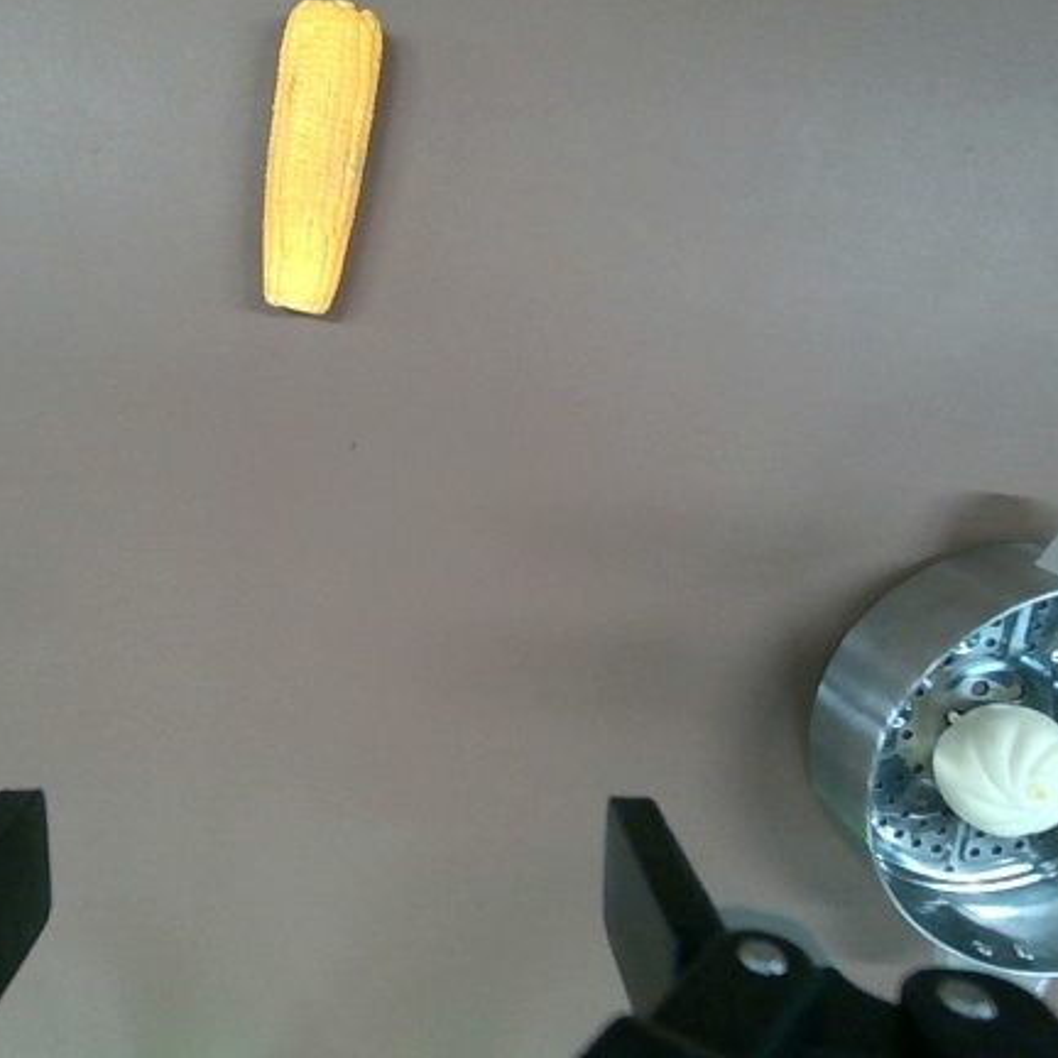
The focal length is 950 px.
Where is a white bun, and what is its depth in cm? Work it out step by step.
Pixel: (1007, 765)
Opposite edges: (959, 817), (1054, 722)
Size in pixels = √((1054 - 959)² + (817 - 722)²) = 134 px
Real size ≈ 7.8 cm
Depth = focal length · real size / size in pixels = 950 · 7.8 / 134 = 55.3 cm
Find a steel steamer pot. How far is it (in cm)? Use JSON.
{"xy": [858, 718], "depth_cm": 54.4}
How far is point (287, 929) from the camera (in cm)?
62.0
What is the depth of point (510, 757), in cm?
59.5
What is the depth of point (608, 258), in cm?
52.9
